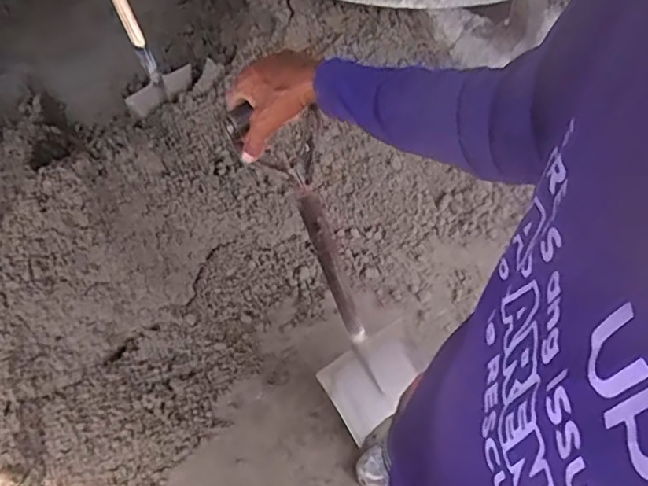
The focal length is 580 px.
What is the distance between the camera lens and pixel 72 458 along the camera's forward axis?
127.2 cm

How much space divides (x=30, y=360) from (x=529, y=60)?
45.92 inches

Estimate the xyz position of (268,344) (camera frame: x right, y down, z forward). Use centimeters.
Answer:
(-14.6, 26.8, 153.1)

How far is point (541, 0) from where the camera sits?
152.5 centimetres

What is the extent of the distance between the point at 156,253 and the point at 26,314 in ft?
1.062

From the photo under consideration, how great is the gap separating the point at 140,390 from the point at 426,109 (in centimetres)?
110.0

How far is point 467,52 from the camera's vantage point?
1729 mm

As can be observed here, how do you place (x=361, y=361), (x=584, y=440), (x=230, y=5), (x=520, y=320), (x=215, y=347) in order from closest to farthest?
(x=584, y=440)
(x=520, y=320)
(x=361, y=361)
(x=215, y=347)
(x=230, y=5)

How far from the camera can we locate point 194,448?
1.371 metres

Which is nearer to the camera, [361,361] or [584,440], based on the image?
[584,440]

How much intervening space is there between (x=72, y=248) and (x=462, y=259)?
104.2 centimetres

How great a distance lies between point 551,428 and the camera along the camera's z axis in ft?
0.895

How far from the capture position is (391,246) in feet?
5.619

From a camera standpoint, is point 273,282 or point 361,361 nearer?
point 361,361

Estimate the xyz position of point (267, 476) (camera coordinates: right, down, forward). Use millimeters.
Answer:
(-129, 536, 1336)

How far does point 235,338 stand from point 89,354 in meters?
0.364

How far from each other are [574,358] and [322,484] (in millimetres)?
1168

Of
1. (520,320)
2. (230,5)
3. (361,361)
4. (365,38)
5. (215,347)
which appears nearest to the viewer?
(520,320)

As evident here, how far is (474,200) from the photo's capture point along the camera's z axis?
69.32 inches

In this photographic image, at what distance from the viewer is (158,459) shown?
1339 millimetres

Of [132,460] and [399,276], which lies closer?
[132,460]

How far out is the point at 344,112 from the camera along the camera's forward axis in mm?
600

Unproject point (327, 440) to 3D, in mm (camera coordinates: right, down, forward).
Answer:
(8, 468, 1376)
